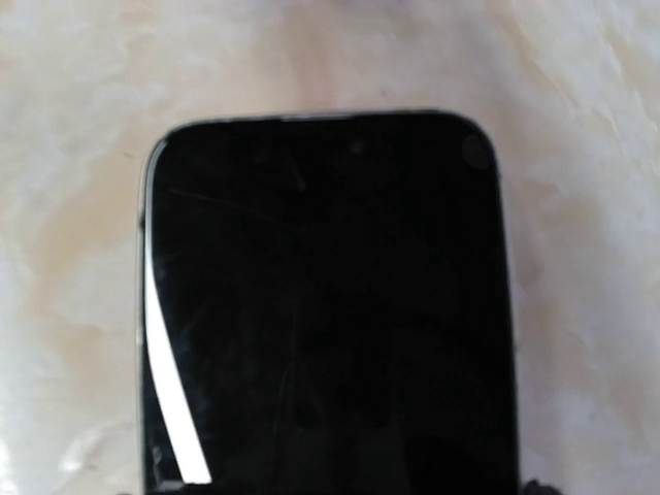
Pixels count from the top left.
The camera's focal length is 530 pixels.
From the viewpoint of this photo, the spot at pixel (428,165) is 0.098 meters away.
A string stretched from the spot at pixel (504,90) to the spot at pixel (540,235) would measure 0.056 meters.
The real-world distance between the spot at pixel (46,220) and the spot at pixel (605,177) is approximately 0.187 meters.
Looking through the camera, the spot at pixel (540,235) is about 0.165 meters away.
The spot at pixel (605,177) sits 0.176 meters from the camera.
